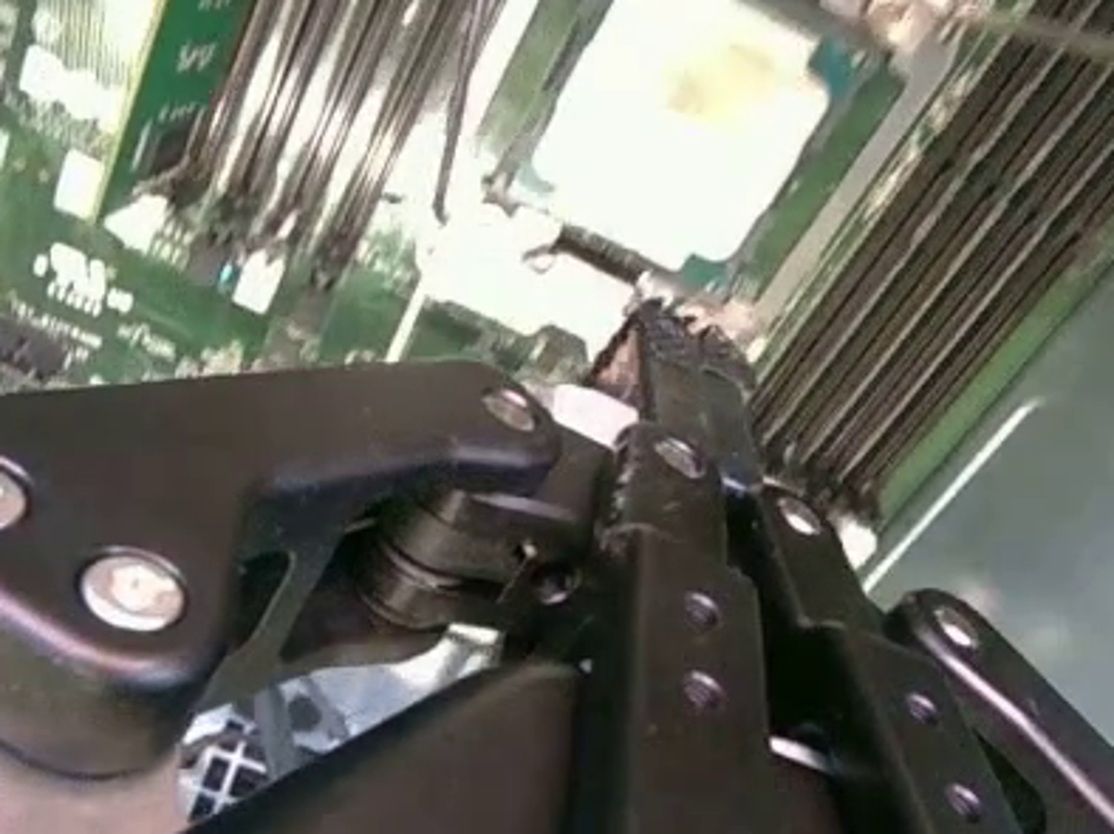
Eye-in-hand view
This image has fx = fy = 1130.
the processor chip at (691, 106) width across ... 0.04 meters
